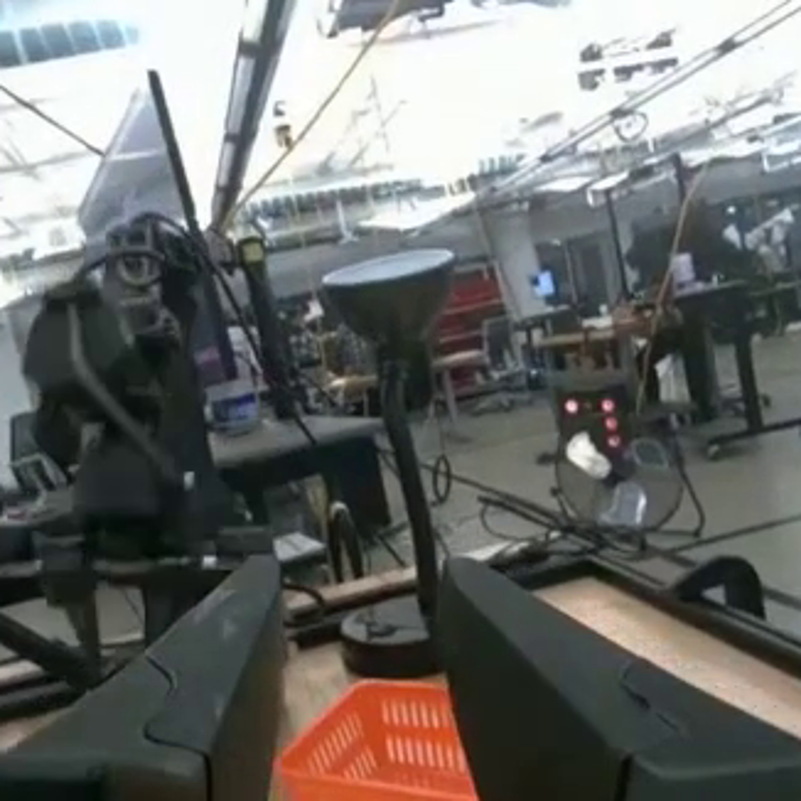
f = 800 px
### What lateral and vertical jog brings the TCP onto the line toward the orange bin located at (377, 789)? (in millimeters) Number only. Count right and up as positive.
36, -251

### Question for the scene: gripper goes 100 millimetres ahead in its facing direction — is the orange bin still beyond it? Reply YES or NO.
YES.

